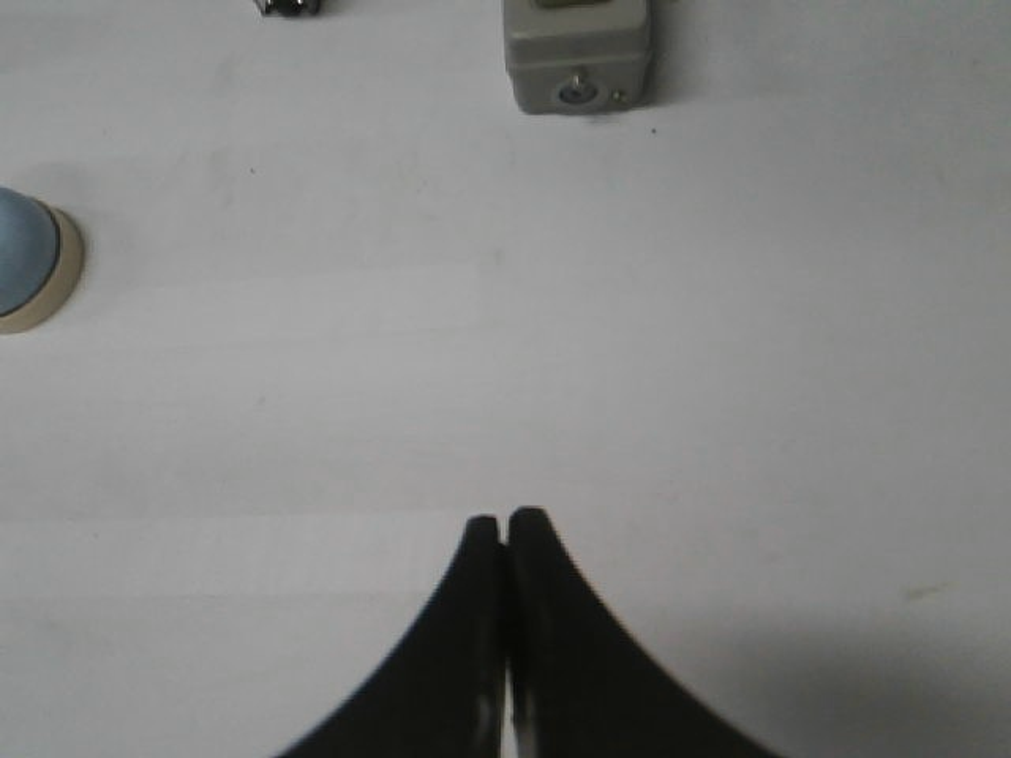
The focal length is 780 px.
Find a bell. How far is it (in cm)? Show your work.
Pixel: (32, 261)
Edge pixels: (43, 202), (43, 321)
Span in pixels = 321 - 202 = 119 px
True span ≈ 5.3 cm
Distance from the camera = focal length * true span / span in pixels = 780 * 5.3 / 119 = 34.7 cm
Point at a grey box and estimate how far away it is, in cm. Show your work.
Pixel: (577, 54)
Edge pixels: (506, 57), (653, 57)
Span in pixels = 653 - 506 = 147 px
True span ≈ 6.0 cm
Distance from the camera = focal length * true span / span in pixels = 780 * 6.0 / 147 = 31.8 cm
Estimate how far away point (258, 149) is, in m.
0.368
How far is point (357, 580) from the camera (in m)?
0.302
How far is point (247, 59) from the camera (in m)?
0.384
